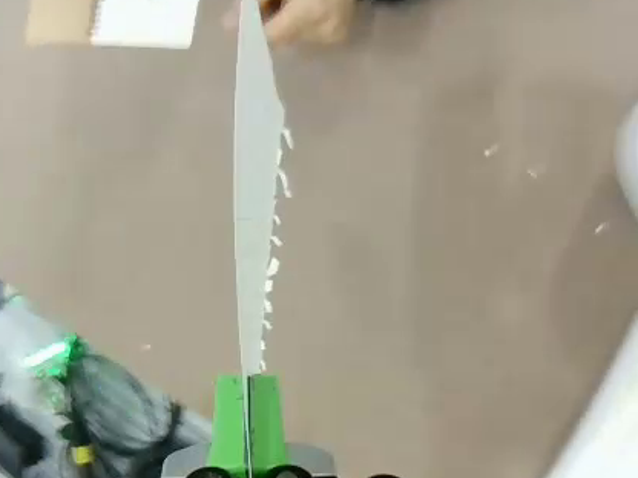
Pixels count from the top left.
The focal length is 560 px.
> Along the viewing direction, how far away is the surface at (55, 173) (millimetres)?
636 mm
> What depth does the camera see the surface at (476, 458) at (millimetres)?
473 mm
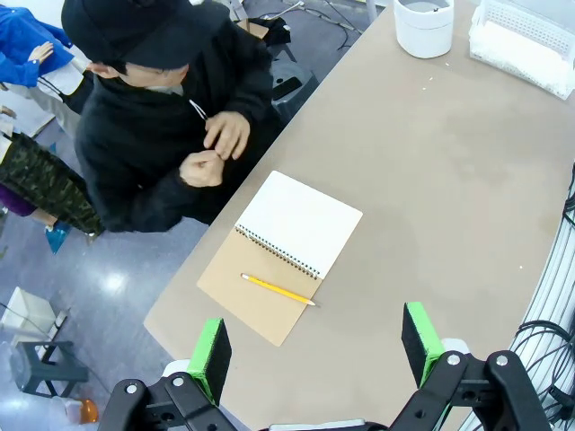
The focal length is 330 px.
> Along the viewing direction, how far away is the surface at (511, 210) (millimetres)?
491 mm
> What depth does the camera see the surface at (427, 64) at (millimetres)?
652 mm
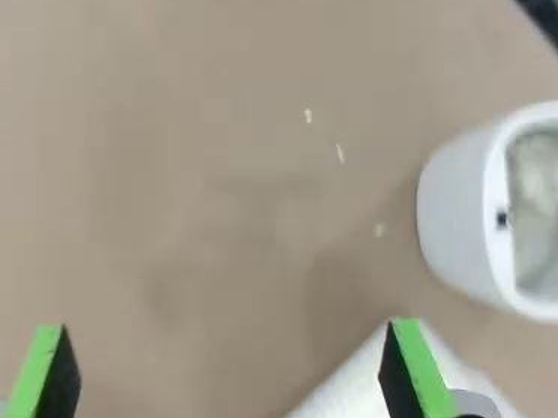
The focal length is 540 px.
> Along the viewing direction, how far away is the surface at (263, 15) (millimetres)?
439 mm
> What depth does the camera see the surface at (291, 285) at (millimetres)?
438 mm
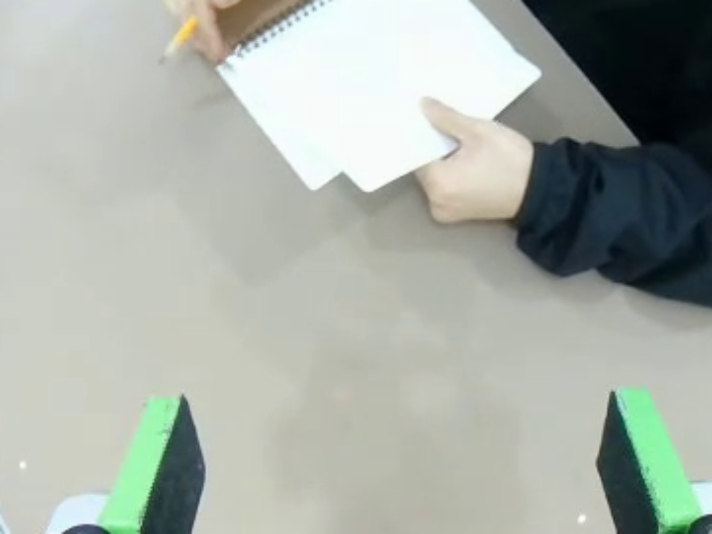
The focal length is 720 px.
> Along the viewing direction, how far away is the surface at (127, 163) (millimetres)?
567 mm
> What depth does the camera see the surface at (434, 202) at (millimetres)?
509 mm
